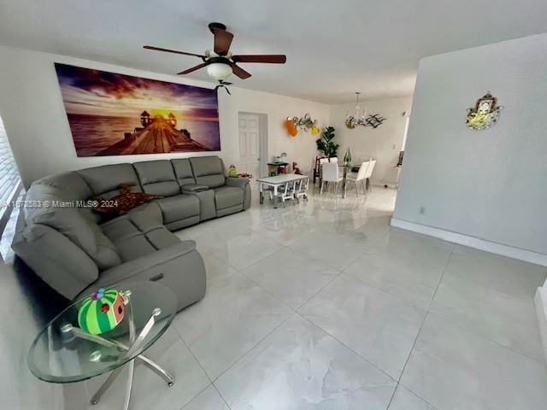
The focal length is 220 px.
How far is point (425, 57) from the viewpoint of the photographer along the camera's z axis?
2906 millimetres

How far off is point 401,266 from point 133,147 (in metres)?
4.29

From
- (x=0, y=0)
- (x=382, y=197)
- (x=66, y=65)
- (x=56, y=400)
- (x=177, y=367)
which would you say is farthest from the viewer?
(x=382, y=197)

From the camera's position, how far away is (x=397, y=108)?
19.6 feet

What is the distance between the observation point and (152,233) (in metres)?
2.31

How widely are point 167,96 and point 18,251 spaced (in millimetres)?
3515

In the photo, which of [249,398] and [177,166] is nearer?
[249,398]

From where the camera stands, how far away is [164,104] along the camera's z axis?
12.7ft

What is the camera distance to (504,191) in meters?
2.66

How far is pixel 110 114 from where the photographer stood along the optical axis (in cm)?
333

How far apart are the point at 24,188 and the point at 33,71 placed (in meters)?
1.47

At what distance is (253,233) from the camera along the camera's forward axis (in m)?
3.28

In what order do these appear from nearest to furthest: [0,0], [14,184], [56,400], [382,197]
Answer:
1. [56,400]
2. [0,0]
3. [14,184]
4. [382,197]

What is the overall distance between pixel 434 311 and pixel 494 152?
2.18 meters

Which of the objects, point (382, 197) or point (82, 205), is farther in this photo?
point (382, 197)

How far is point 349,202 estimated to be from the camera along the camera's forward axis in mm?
5000

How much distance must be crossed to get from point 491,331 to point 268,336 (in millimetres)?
1690

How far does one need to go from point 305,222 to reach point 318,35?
2529 millimetres

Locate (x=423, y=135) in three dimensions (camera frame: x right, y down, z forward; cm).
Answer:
(213, -99, 312)

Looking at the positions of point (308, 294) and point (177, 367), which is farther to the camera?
point (308, 294)

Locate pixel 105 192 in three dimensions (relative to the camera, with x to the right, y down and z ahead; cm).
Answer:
(-235, -17, 307)

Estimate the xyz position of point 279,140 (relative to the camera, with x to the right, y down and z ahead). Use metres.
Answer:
(0.18, -1.80, 6.11)

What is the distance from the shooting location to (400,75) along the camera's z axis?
374 cm
